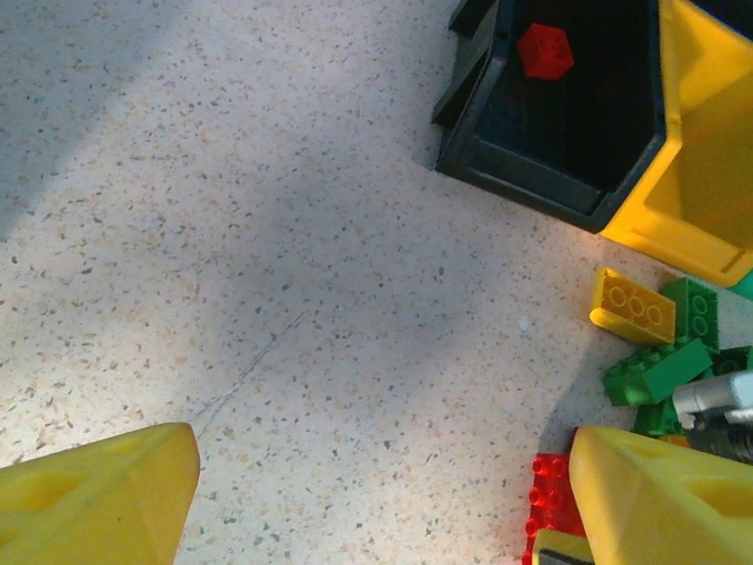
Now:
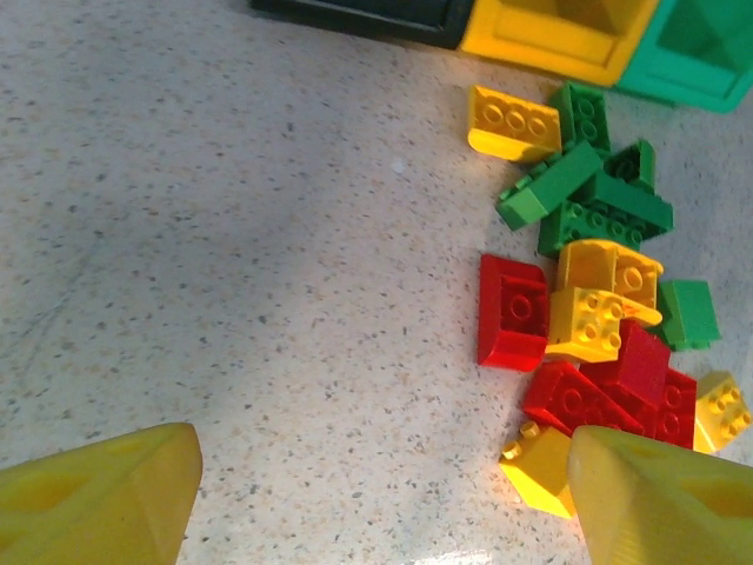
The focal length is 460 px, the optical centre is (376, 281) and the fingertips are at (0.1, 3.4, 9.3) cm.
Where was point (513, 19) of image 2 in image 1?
[653, 220]
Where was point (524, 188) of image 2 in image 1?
[637, 373]
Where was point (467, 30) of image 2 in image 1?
[611, 222]
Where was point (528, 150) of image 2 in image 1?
[642, 333]
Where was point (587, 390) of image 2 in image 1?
out of view
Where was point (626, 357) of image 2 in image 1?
out of view
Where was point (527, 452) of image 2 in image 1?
out of view
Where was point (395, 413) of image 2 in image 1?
[483, 564]
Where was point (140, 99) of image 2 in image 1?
[329, 225]
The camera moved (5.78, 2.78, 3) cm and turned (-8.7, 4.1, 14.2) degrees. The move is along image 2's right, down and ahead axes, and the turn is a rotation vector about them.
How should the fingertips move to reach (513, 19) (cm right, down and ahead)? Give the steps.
In image 1: (653, 220)
Lens distortion: small
Corrected for the turn = (653, 220) rotated by (8.7, -4.1, -14.2) degrees = (589, 88)
Shift in x = 589 - 513 = 76 px
Pixels from centre = 589 - 376 = 213 px
Depth = (focal length · move right - pixels from centre · move ahead) / shift = (460 · 5.78 - 213 · 3) / 76 = (2658.8 - 639) / 76 = 2019.8 / 76 = 26.6 cm
Right of the camera ≈ 8.0 cm
Down from the camera ≈ -15.4 cm
From the fingertips = (right, down, depth) - fingertips = (8.0, -15.4, 26.6) - (0.1, 3.4, 9.3) = (7.9, -18.8, 17.3) cm
Between the fingers? no
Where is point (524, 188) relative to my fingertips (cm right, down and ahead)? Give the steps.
In image 1: (637, 373)
Lens distortion: small
Corrected for the turn = (637, 373) rotated by (8.7, -4.1, -14.2) degrees = (599, 241)
Shift in x = 599 - 524 = 75 px
Pixels from centre = 599 - 376 = 223 px
Depth = (focal length · move right - pixels from centre · move ahead) / shift = (460 · 5.78 - 223 · 3) / 75 = (2658.8 - 669) / 75 = 1989.8 / 75 = 26.5 cm
Right of the camera = (x - centre x) · depth / focal length = (524 - 376) · 26.5 / 460 = 8.5 cm
Down from the camera = (y - centre y) · depth / focal length = (188 - 281) · 26.5 / 460 = -5.4 cm
From the fingertips = (right, down, depth) - fingertips = (8.5, -5.4, 26.5) - (0.1, 3.4, 9.3) = (8.4, -8.8, 17.2) cm
Between the fingers? no
